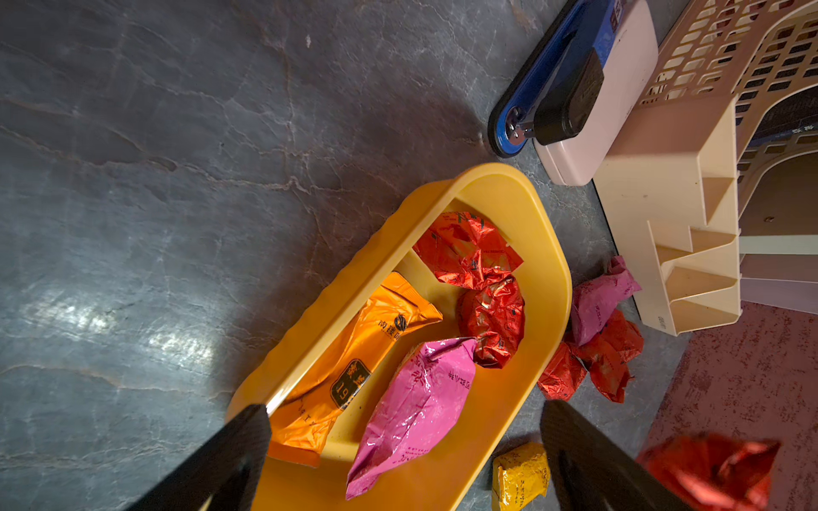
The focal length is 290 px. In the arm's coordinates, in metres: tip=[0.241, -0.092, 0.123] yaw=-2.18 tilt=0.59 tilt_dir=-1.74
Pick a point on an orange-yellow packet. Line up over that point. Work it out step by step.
Orange-yellow packet: at (396, 311)
Going straight down, the gripper lands at: (318, 299)
Error right in the picture ≈ 0.038 m
Error up in the picture ≈ -0.002 m
Picture right, in the arm's axes = (cos(yaw), sin(yaw)) = (cos(-2.18), sin(-2.18)) = (-0.572, -0.820)
Picture up, in the arm's axes = (-sin(yaw), cos(yaw)) = (0.820, -0.572)
Move = error right × picture right + error up × picture up = 0.038 × (-0.572, -0.820) + (-0.002) × (0.820, -0.572) = (-0.023, -0.030) m
Goal = tip + move = (0.241, -0.092) + (-0.023, -0.030) = (0.218, -0.122) m
Length of the move = √((-0.023)² + (-0.030)²) = 0.038 m
Lined up to begin with (within 0.02 m)? 0.038 ≥ 0.02, so no
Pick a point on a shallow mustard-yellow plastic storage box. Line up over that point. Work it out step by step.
Shallow mustard-yellow plastic storage box: at (430, 483)
Going straight down, the gripper lands at: (318, 299)
Error right in the picture ≈ 0.060 m
Error up in the picture ≈ -0.134 m
Picture right, in the arm's axes = (cos(yaw), sin(yaw)) = (cos(-2.18), sin(-2.18)) = (-0.572, -0.820)
Picture up, in the arm's axes = (-sin(yaw), cos(yaw)) = (0.820, -0.572)
Move = error right × picture right + error up × picture up = 0.060 × (-0.572, -0.820) + (-0.134) × (0.820, -0.572) = (-0.144, 0.027) m
Goal = tip + move = (0.241, -0.092) + (-0.144, 0.027) = (0.097, -0.065) m
Length of the move = √((-0.144)² + 0.027²) = 0.147 m
Lined up to begin with (within 0.02 m)? 0.147 ≥ 0.02, so no
